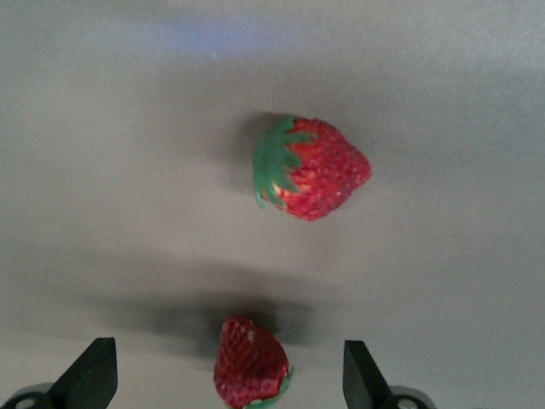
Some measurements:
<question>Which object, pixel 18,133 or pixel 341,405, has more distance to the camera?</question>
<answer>Of pixel 18,133 and pixel 341,405, the one farther from the camera is pixel 341,405.</answer>
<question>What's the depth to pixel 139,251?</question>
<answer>From the lens, pixel 139,251 is about 14.8 centimetres away.</answer>
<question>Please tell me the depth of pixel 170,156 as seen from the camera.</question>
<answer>The depth of pixel 170,156 is 13.2 centimetres.</answer>
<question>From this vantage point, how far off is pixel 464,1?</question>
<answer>Pixel 464,1 is at a depth of 11.5 centimetres.</answer>
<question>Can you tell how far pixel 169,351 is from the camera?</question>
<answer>Seen from the camera, pixel 169,351 lies at a depth of 16.9 centimetres.</answer>
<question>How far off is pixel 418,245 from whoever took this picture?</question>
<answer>Pixel 418,245 lies at roughly 14.9 centimetres from the camera.</answer>
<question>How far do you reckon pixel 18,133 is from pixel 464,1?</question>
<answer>Measured point to point, pixel 18,133 and pixel 464,1 are 14.7 centimetres apart.</answer>
